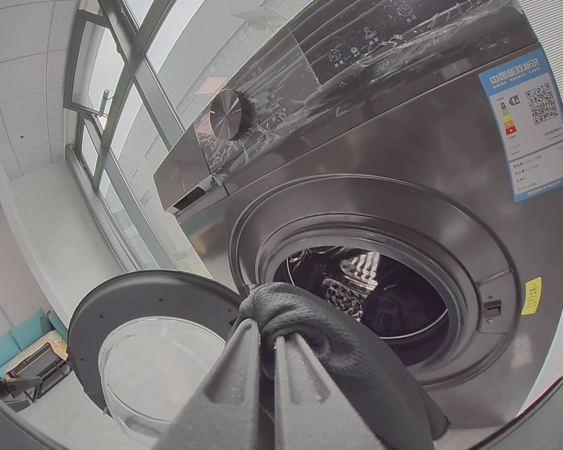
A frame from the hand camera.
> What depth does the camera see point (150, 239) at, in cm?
232.9 centimetres from the camera.
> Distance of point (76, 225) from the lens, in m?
Roughly 2.644 metres from the viewpoint.
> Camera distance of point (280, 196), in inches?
It's roughly 10.5 inches from the lens.
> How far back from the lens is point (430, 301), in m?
It's about 0.356 metres away.
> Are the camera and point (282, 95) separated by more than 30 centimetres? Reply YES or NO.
NO
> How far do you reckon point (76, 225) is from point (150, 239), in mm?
It comes to 1776 millimetres.
